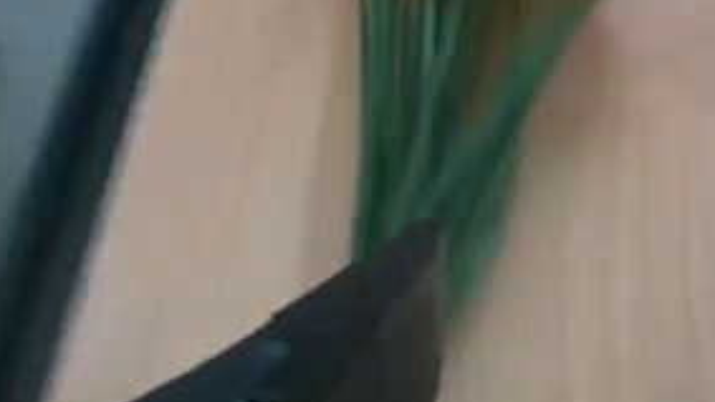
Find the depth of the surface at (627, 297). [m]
0.148 m.
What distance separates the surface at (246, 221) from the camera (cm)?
17.6 cm.
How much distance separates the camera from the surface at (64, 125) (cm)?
19.9 cm.
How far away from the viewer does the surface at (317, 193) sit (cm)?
17.5 cm.
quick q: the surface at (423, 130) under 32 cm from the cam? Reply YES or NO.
YES.
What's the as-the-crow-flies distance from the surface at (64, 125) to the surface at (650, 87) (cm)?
13.1 cm.
